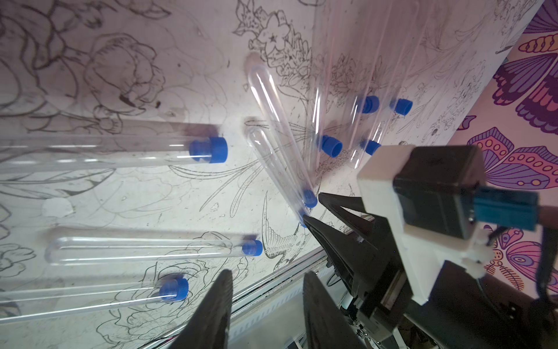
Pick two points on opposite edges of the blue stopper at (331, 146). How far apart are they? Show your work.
Actual size ≈ 2.1 cm
Edges: (322, 140), (340, 152)
Size in pixels = sqrt((340 - 322)^2 + (152 - 140)^2) = 22 px
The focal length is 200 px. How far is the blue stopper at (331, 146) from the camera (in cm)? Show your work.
Distance = focal length * actual size / size in pixels = 200 * 2.1 / 22 = 19.1 cm
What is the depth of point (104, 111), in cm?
9.0
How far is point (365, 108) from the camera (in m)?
0.190
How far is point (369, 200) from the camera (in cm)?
11.1
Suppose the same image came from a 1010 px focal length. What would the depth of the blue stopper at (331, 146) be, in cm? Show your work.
Distance = focal length * actual size / size in pixels = 1010 * 2.1 / 22 = 96.4 cm
